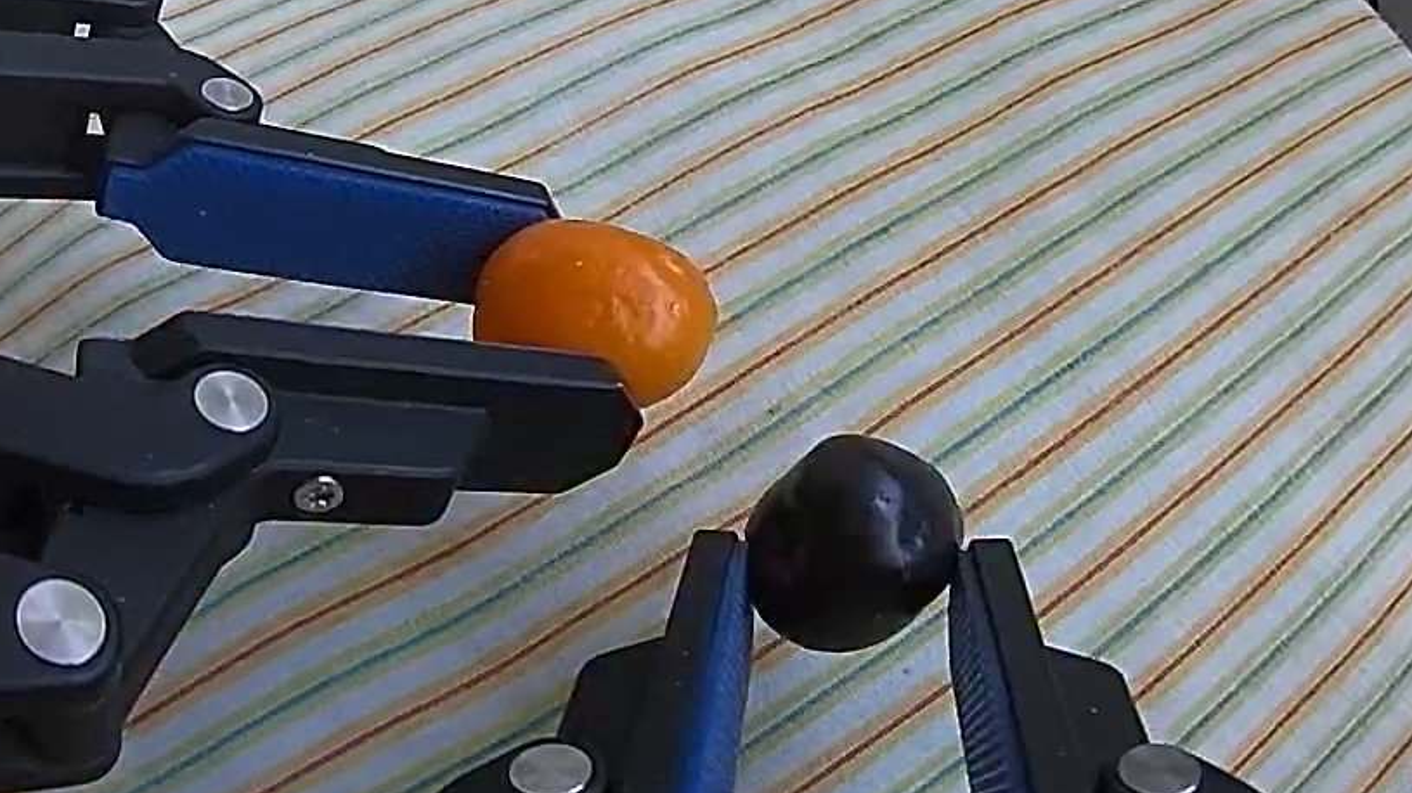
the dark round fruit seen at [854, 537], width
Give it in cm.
Approximately 2.6 cm.
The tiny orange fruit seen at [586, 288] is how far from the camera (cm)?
Approximately 12.2 cm.
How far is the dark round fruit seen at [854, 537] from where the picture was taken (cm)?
Approximately 11.0 cm.
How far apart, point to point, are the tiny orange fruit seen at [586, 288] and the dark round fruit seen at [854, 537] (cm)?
Approximately 4.2 cm.
